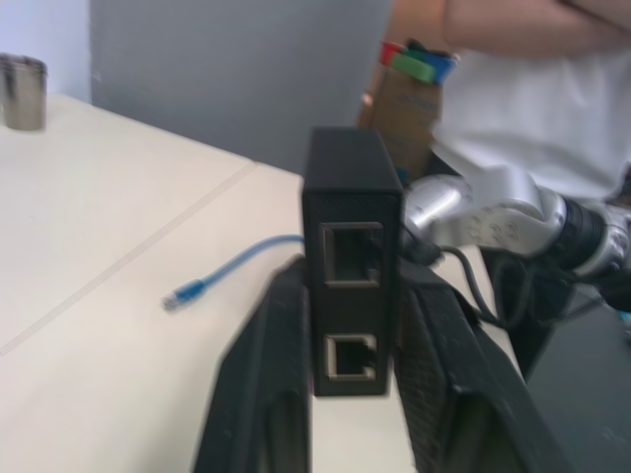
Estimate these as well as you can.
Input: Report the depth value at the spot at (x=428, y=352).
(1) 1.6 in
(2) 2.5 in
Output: (2)
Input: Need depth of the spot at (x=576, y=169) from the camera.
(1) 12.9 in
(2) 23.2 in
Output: (2)
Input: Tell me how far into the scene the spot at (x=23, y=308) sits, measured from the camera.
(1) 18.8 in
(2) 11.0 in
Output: (2)
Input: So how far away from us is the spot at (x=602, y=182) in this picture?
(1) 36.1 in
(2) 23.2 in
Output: (2)
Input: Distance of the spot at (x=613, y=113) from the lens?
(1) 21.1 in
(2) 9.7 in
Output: (1)
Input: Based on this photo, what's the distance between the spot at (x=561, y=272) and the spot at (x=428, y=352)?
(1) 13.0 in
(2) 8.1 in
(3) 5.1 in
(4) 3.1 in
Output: (1)
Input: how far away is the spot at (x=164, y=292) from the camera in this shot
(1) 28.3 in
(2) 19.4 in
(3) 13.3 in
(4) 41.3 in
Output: (3)
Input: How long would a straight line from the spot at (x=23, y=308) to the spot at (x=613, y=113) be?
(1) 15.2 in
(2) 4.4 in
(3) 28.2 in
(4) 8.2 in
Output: (3)
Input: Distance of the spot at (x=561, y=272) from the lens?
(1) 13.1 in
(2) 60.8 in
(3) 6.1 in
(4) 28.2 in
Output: (1)
